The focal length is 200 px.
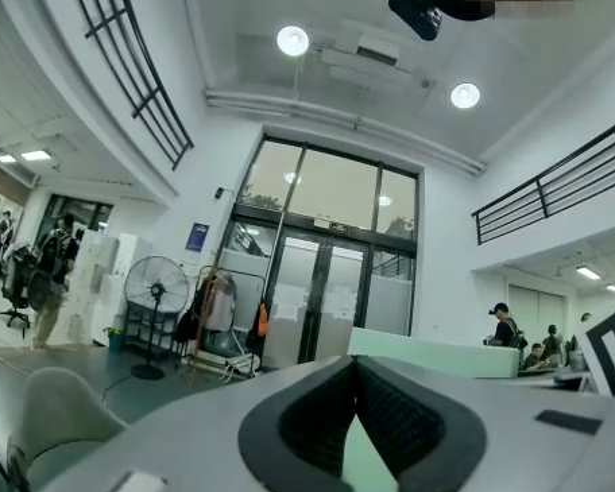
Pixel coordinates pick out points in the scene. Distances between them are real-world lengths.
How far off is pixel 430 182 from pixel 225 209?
3.763 meters

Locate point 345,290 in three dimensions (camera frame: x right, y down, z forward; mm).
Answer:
(603, 715, 3155)

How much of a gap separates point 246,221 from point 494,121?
204.19 inches

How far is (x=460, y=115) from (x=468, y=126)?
33.4 cm

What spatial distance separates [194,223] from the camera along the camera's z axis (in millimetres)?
3099

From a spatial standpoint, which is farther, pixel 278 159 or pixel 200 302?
pixel 278 159

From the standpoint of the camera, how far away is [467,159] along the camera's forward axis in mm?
3144

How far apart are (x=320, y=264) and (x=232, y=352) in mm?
1906

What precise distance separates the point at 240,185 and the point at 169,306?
7.281ft

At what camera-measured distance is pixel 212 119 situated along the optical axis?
3.719m

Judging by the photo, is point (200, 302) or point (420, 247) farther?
point (420, 247)

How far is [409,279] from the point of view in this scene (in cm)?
326.0

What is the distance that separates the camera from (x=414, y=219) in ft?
11.851

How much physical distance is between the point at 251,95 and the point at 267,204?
82.74 inches

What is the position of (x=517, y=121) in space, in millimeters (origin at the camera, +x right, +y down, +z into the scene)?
(3800, -2505, 2271)

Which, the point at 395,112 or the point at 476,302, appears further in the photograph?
the point at 395,112

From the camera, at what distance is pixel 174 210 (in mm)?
3144

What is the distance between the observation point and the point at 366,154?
382.3cm

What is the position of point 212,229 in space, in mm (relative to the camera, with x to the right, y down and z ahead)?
(-1458, -253, 3081)

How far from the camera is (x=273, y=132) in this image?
3.874 meters

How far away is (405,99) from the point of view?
328.2 centimetres
